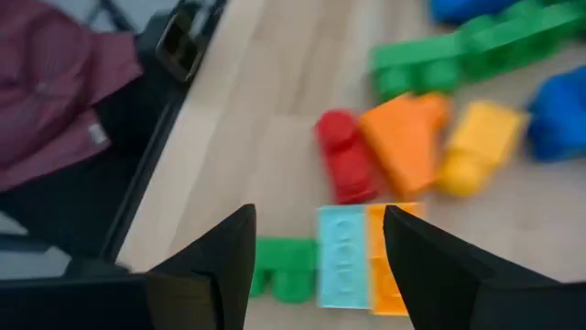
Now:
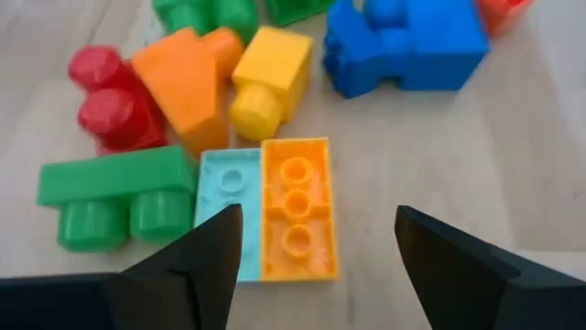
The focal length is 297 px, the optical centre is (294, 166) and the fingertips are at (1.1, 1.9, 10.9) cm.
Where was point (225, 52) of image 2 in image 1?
[436, 117]
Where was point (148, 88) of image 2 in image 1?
[373, 148]
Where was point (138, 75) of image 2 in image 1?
[364, 136]
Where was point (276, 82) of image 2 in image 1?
[487, 153]
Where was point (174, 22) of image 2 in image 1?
[388, 82]
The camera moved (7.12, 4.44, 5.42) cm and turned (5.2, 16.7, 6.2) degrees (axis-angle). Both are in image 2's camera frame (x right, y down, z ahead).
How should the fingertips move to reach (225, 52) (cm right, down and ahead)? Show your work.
Same point in image 1: (436, 117)
Lens distortion: small
Without the rotation = (436, 117) rotated by (-5.2, -16.7, -6.2) degrees = (335, 138)
Parallax in x = 335 - 225 = 110 px
Pixels from centre = 335 - 294 = 41 px
Depth = (focal length × move right - pixels from centre × move ahead) / parallax = (297 × 7.12 - 41 × 5.42) / 110 = (2114.64 - 222.22) / 110 = 1892.42 / 110 = 17.2 cm
Right of the camera = (x - centre x) × depth / focal length = (225 - 294) × 17.2 / 297 = -4.0 cm
Down from the camera = (y - centre y) × depth / focal length = (52 - 166) × 17.2 / 297 = -6.6 cm
From the fingertips = (right, down, depth) - fingertips = (-4.0, -6.6, 17.2) - (1.1, 1.9, 10.9) = (-5.1, -8.5, 6.3) cm
Would closing now pinch that exact spot? no
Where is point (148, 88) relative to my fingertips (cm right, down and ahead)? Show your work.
Same point in image 1: (373, 148)
Lens distortion: small
Without the rotation = (373, 148) rotated by (-5.2, -16.7, -6.2) degrees = (284, 172)
Parallax in x = 284 - 148 = 136 px
Pixels from centre = 284 - 294 = -10 px
Depth = (focal length × move right - pixels from centre × move ahead) / parallax = (297 × 7.12 - (-10) × 5.42) / 136 = (2114.64 - (-54.2)) / 136 = 2168.84 / 136 = 15.9 cm
Right of the camera = (x - centre x) × depth / focal length = (148 - 294) × 15.9 / 297 = -7.8 cm
Down from the camera = (y - centre y) × depth / focal length = (88 - 166) × 15.9 / 297 = -4.2 cm
From the fingertips = (right, down, depth) - fingertips = (-7.8, -4.2, 15.9) - (1.1, 1.9, 10.9) = (-8.9, -6.1, 5.0) cm
Would closing now pinch that exact spot? no
